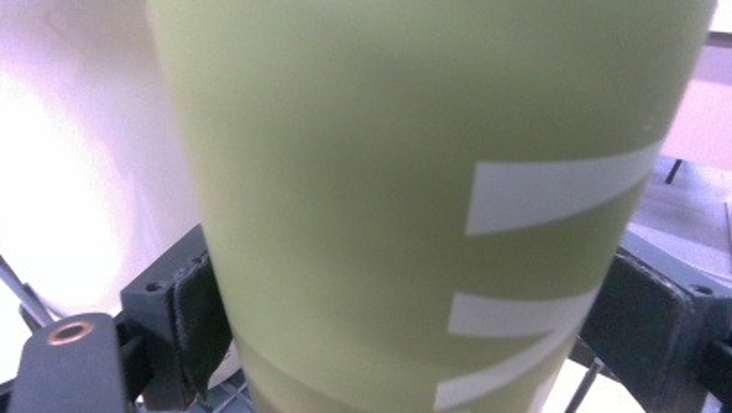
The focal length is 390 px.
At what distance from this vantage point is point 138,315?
2.49 inches

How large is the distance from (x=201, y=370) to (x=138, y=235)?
53 mm

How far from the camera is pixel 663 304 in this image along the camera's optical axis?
6.5cm

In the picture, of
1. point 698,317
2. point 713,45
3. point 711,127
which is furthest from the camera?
point 711,127

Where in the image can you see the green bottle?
(417,170)

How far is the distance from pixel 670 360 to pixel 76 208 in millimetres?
134

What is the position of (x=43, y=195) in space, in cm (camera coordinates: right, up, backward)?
(-8.1, 0.3, -9.7)

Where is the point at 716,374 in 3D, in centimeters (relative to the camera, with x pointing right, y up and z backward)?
(5.7, -2.7, -6.3)

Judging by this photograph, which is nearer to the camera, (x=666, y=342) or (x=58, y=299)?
(x=666, y=342)

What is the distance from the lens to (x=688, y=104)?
110.7 cm

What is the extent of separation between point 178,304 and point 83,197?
57 millimetres

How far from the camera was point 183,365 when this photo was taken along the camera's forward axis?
0.067 meters

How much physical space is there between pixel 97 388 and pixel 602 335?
0.087 meters

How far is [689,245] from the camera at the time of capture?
4.600 feet

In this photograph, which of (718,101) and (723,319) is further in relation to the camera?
(718,101)

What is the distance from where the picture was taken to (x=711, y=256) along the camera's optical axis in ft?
4.460

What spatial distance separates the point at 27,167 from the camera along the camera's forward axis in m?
0.092

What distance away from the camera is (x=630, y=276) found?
7.1cm
